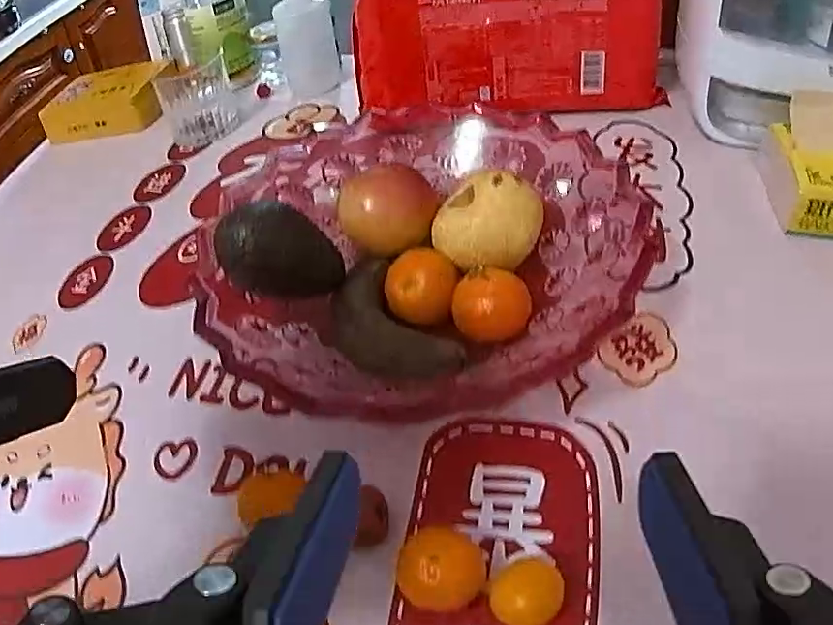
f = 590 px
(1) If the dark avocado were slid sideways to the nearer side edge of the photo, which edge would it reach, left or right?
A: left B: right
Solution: A
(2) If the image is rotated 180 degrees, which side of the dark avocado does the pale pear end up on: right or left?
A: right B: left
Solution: B
